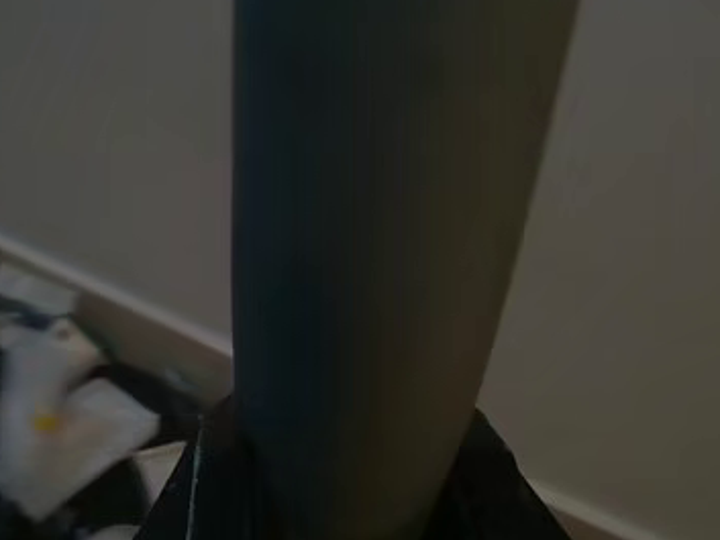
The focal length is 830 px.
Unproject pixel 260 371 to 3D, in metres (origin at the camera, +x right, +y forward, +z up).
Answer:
(-0.009, 0.071, -0.009)

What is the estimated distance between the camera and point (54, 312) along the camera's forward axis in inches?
33.23

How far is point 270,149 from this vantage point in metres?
0.061

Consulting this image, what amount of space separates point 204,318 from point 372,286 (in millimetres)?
799

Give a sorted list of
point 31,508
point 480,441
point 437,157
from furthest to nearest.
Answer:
1. point 31,508
2. point 480,441
3. point 437,157

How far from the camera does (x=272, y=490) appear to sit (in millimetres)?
76

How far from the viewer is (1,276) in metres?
0.860

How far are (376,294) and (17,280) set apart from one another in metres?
0.877

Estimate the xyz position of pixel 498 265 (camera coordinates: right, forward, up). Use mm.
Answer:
(10, 65, 0)

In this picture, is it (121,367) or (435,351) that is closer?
(435,351)

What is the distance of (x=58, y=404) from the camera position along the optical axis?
76.3 cm

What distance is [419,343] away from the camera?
0.214 feet

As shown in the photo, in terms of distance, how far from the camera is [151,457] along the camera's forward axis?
0.800m

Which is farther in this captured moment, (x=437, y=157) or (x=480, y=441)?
(x=480, y=441)

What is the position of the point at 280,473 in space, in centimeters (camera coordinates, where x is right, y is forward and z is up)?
(-0.7, 7.5, -1.8)

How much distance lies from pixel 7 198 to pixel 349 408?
0.849 m

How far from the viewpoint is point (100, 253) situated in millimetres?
834

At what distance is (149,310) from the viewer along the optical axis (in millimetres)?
849

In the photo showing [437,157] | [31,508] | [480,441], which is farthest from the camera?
[31,508]

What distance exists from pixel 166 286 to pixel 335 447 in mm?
788

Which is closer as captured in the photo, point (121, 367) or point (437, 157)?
point (437, 157)

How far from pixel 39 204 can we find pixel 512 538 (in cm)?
82.8

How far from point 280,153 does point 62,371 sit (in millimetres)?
782
